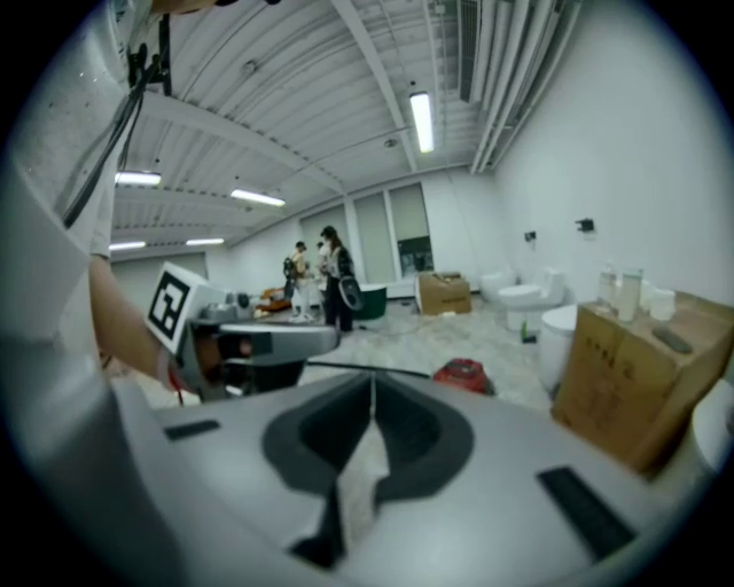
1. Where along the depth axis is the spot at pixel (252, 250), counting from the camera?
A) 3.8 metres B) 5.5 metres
B
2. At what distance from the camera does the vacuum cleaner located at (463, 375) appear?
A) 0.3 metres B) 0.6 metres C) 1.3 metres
B
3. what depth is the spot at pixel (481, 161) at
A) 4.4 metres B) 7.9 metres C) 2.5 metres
C
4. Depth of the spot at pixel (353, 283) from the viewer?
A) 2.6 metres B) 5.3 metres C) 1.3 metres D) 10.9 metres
A
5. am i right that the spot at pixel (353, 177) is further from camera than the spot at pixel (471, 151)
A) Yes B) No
A
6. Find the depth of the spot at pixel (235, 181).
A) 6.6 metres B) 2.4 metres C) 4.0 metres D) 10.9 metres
B
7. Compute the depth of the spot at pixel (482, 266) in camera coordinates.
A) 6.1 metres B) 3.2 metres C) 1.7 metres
B
